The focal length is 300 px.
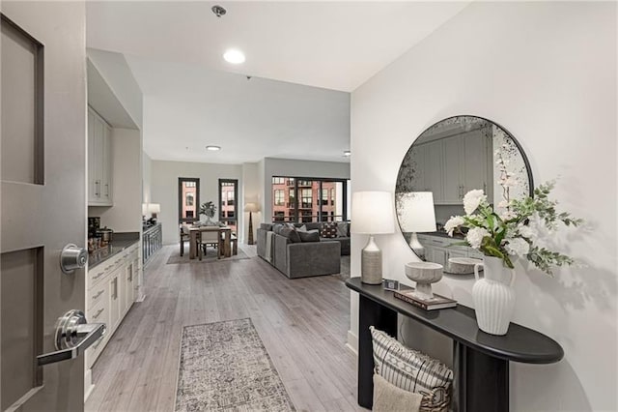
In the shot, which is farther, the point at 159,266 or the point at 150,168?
the point at 150,168

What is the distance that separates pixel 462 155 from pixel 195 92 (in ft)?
10.9

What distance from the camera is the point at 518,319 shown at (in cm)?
142

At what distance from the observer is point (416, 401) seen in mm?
1537

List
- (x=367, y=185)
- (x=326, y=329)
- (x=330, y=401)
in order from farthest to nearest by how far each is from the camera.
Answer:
(x=326, y=329) > (x=367, y=185) > (x=330, y=401)

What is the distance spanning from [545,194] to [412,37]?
1334 millimetres

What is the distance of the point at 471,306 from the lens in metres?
1.67

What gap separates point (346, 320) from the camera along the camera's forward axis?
3389mm

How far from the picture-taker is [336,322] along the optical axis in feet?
11.0

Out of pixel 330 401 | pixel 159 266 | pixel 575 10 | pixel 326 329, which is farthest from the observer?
pixel 159 266

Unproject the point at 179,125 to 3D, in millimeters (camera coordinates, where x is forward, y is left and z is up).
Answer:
(5383, 2325, 1443)

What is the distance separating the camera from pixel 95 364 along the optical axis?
7.96 ft

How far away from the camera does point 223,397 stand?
2039 millimetres

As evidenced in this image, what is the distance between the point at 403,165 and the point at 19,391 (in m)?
2.10

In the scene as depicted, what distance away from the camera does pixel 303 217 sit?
9.59 m

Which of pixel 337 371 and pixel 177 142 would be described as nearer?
pixel 337 371

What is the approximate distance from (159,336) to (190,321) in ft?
1.32

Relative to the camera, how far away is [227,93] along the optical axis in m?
3.87

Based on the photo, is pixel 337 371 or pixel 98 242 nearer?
pixel 337 371

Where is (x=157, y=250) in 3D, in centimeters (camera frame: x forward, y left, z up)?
(796, 400, -119)

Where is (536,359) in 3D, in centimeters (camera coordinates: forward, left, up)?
(109, -82, -55)

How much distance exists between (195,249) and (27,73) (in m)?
6.73

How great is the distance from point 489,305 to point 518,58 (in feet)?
3.76
